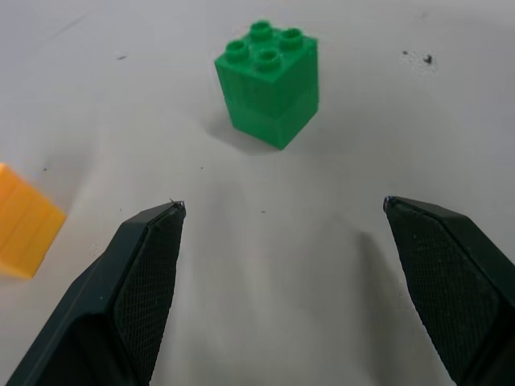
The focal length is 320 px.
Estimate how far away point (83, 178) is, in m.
0.158
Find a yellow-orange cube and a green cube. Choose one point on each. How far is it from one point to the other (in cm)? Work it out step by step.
Yellow-orange cube: at (30, 220), depth ≈ 12.8 cm
Green cube: at (267, 68), depth ≈ 12.0 cm
Offset across the image ≈ 11.3 cm
Depth offset = 12.8 - 12.0 = 0.8 cm
Straight-line distance = sqrt(offset across the image^2 + depth offset^2) = sqrt(11.3^2 + 0.8^2) = 11.3 cm
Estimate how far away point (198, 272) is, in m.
0.118
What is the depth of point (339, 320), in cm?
10.2
